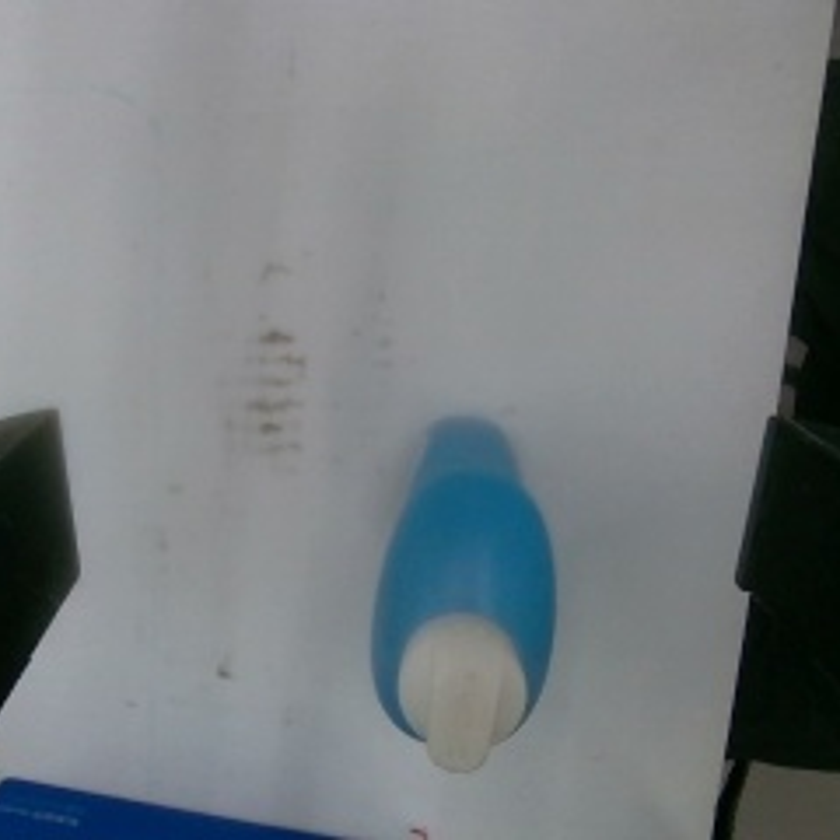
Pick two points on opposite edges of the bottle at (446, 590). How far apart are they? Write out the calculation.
Real size ~ 5.0 cm
Opposite edges: (384, 577), (555, 614)
Size in the image = sqrt((555 - 384)**2 + (614 - 577)**2) = 175 px
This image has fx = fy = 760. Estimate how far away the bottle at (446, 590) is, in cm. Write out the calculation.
Distance = focal length * real size / size in the image = 760 * 5.0 / 175 = 21.7 cm
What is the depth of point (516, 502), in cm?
22.5
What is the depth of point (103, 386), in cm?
39.6
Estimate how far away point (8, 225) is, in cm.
39.1
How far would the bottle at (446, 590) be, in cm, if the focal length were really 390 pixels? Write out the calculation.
Distance = focal length * real size / size in the image = 390 * 5.0 / 175 = 11.1 cm
